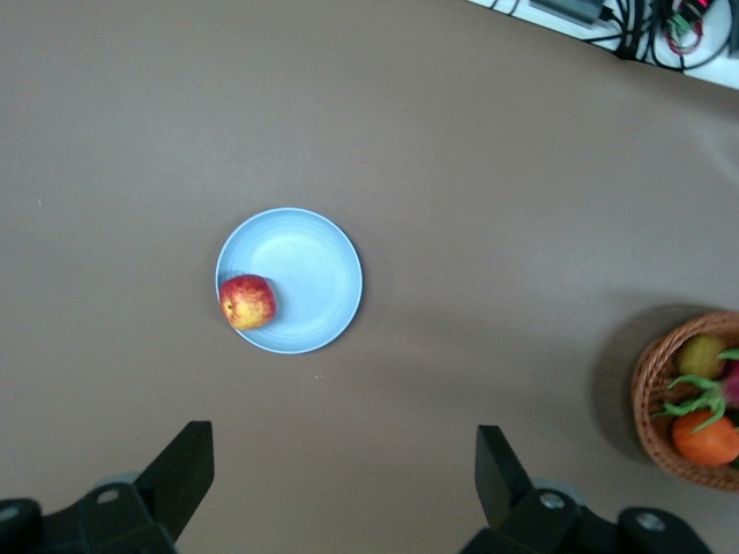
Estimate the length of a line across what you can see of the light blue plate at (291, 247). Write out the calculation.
Actual size ~ 20.2 cm
Edge pixels: (254, 215), (326, 344)
Size in pixels = sqrt((326 - 254)**2 + (344 - 215)**2) = 148 px
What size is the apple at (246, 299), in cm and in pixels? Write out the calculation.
Actual size ~ 7.0 cm
Edge pixels: (235, 277), (260, 326)
Size in pixels = sqrt((260 - 235)**2 + (326 - 277)**2) = 55 px
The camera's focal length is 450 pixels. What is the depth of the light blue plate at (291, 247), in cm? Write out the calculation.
Depth = focal length * actual size / size in pixels = 450 * 20.2 / 148 = 61.4 cm
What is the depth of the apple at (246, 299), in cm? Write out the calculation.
Depth = focal length * actual size / size in pixels = 450 * 7.0 / 55 = 57.3 cm
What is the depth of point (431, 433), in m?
0.649
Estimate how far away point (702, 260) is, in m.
0.642
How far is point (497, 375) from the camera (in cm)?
64.6
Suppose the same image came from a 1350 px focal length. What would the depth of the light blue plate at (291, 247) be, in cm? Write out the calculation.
Depth = focal length * actual size / size in pixels = 1350 * 20.2 / 148 = 184.3 cm
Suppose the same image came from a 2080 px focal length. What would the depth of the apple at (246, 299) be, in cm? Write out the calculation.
Depth = focal length * actual size / size in pixels = 2080 * 7.0 / 55 = 264.7 cm
